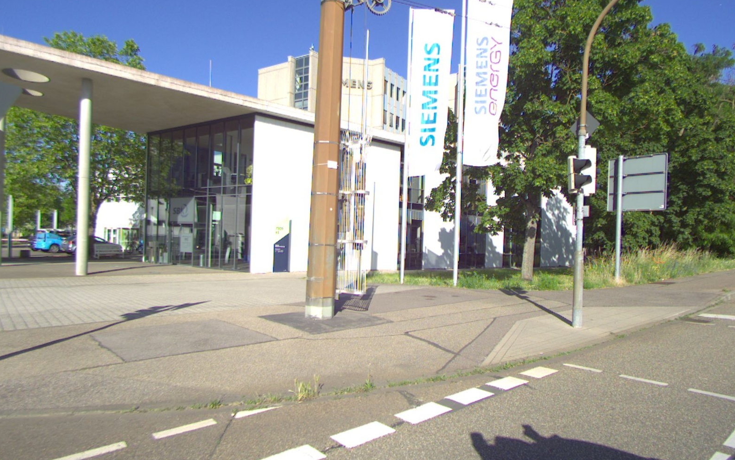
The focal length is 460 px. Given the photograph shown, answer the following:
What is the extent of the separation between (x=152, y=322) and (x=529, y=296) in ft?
28.2

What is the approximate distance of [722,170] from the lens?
22.9 metres

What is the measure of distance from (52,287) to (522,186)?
16.1 meters

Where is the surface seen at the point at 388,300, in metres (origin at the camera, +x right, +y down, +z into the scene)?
(0.48, 1.54, 10.53)

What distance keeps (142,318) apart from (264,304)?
9.18ft

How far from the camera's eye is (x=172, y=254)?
2753 centimetres

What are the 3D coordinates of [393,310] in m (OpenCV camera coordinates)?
(0.52, 1.54, 9.22)

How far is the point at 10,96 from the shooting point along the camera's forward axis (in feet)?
17.4

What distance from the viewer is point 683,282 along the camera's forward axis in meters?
15.5

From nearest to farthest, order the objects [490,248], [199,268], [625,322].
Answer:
[625,322], [199,268], [490,248]

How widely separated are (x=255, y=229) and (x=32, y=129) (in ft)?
63.6

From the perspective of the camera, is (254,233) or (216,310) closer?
(216,310)

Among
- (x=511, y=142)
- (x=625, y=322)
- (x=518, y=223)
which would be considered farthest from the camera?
(x=518, y=223)

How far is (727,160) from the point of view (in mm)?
22568

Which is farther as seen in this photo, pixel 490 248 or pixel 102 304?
pixel 490 248

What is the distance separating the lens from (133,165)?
3149 centimetres

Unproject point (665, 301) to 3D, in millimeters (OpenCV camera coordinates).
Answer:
(7228, 1675, 11300)

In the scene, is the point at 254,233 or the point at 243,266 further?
the point at 243,266

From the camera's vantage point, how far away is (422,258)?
31025 millimetres

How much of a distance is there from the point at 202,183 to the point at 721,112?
30.8 meters

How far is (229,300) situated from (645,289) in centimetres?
1147

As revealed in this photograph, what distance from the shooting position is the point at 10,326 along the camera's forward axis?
7.45m

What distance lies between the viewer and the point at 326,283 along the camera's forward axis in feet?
27.2
